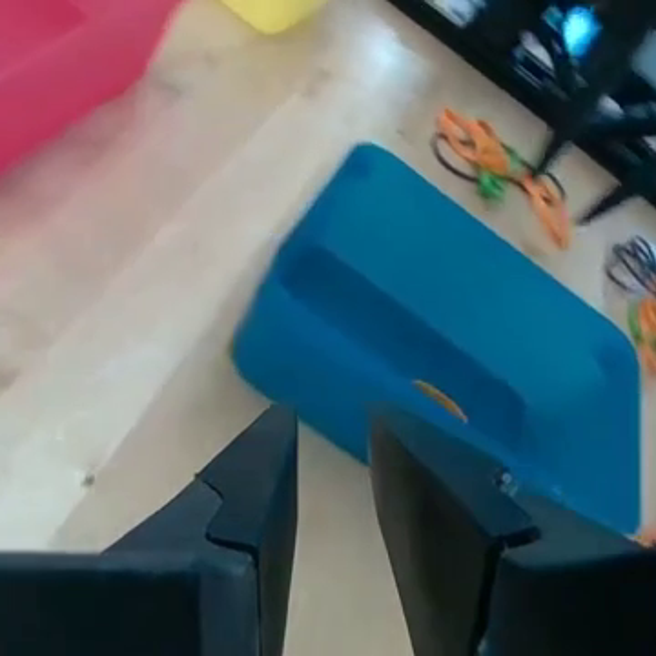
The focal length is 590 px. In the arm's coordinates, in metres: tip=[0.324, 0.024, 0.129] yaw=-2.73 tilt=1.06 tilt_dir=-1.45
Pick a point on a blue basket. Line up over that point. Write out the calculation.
Blue basket: pixel (452, 372)
Going straight down, the gripper lands at: (129, 593)
Offset right in the image ≈ 0.163 m
Offset up in the image ≈ 0.132 m
Image right, in the arm's axes = (cos(yaw), sin(yaw)) = (cos(-2.73), sin(-2.73)) = (-0.916, -0.400)
Image up, in the arm's axes = (-sin(yaw), cos(yaw)) = (0.400, -0.916)
Move = offset right × image right + offset up × image up = 0.163 × (-0.916, -0.400) + 0.132 × (0.400, -0.916) = (-0.097, -0.186) m
New position = tip + move = (0.324, 0.024) + (-0.097, -0.186) = (0.227, -0.162) m
Distance to move = √((-0.097)² + (-0.186)²) = 0.210 m
Lined up before moving (within 0.02 m)? 0.210 ≥ 0.02, so no
